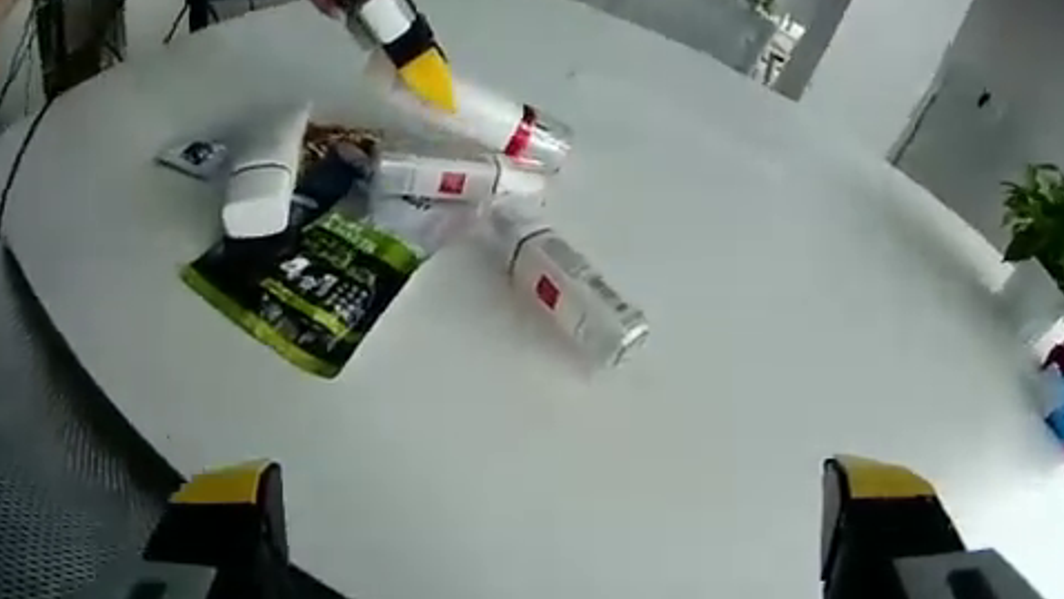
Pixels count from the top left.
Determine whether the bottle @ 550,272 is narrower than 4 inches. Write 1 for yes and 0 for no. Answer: 1
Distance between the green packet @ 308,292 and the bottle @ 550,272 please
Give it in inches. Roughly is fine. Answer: roughly 5 inches
